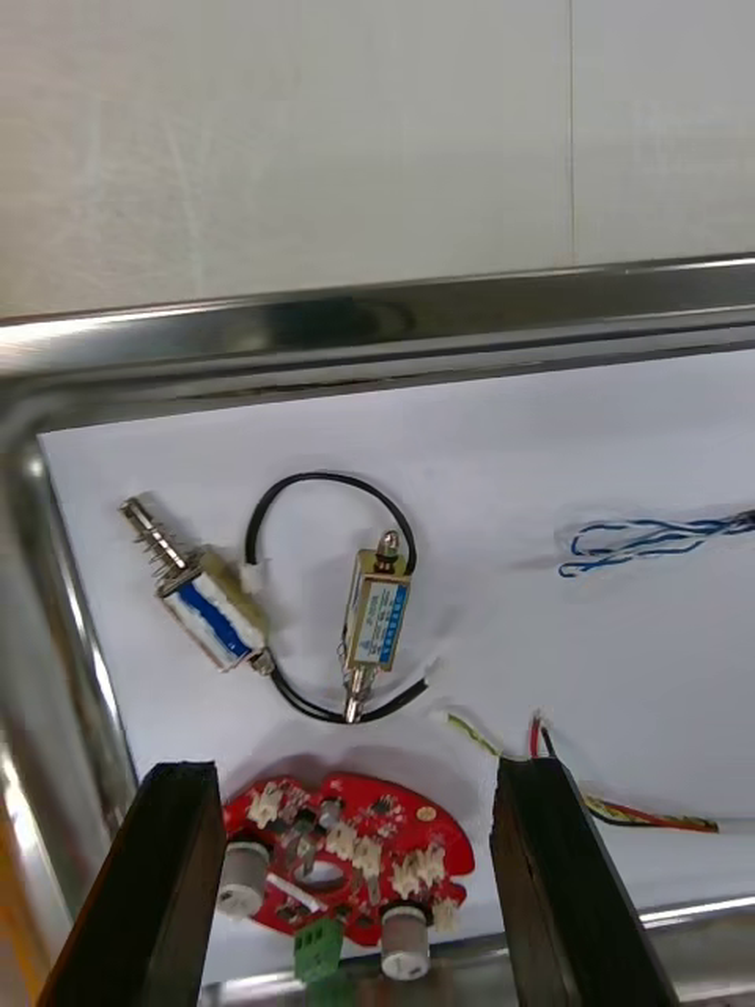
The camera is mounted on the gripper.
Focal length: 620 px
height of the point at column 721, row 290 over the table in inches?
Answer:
1.2 in
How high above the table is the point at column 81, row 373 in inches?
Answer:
1.1 in
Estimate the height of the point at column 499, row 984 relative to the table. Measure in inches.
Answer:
0.6 in
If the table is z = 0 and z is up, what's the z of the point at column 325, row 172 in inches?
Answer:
0.0 in
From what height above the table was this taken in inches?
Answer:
6.4 in
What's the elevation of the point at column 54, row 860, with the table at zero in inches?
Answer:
1.0 in
